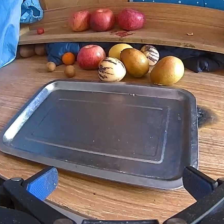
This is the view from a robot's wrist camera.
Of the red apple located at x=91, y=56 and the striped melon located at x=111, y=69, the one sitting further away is the red apple.
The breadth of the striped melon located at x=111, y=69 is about 5 centimeters.
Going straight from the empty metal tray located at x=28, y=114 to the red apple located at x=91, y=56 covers 19 centimeters.
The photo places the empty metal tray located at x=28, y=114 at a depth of 33 centimeters.
